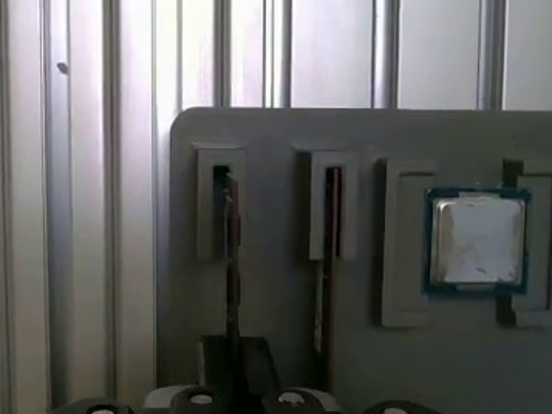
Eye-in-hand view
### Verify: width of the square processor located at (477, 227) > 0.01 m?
Yes.

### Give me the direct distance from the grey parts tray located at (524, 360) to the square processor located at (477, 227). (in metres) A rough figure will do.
About 0.06 m.

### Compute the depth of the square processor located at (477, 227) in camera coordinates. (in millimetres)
About 205 mm.

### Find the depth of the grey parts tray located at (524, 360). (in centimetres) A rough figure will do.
About 22 cm.

